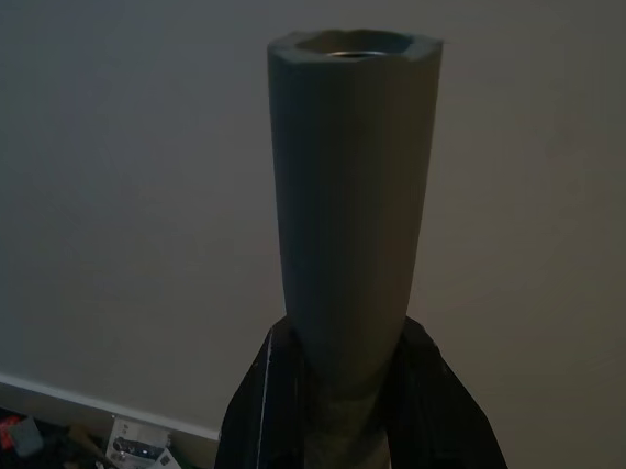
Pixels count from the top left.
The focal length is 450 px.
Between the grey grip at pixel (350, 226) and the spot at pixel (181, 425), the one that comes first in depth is the grey grip at pixel (350, 226).
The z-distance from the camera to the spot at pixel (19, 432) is 82 centimeters.
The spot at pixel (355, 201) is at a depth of 6 centimeters.
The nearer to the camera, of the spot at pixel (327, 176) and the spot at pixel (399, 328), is the spot at pixel (327, 176).
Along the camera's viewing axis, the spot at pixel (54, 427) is 84 centimeters out.
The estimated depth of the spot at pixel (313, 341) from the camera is 8 centimeters.
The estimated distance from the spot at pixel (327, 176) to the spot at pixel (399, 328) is 4 centimeters.
